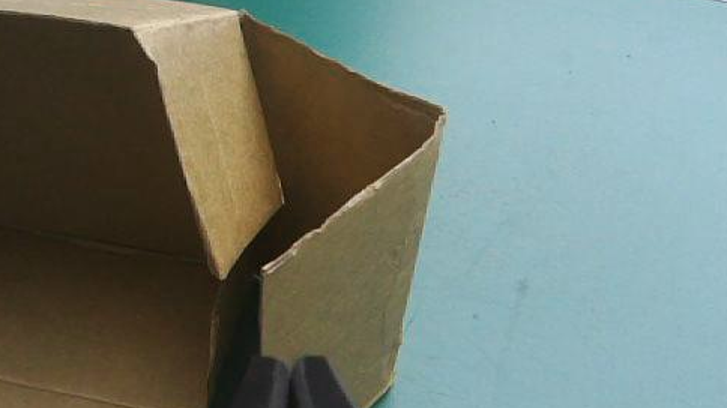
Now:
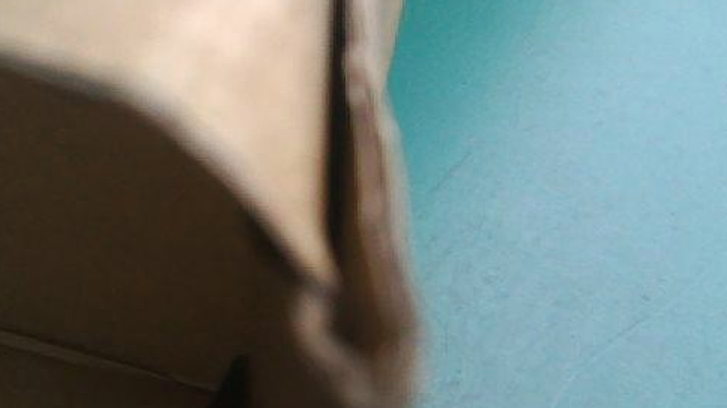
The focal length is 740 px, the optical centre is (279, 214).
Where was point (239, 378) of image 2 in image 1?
on the gripper
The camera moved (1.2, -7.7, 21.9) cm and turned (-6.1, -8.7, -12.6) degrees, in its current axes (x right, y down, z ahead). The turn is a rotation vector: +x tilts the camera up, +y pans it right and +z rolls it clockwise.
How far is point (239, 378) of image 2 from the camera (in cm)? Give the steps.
Match in image 1: it moves with the camera, so can't triangulate
Estimated depth ≈ 10.8 cm
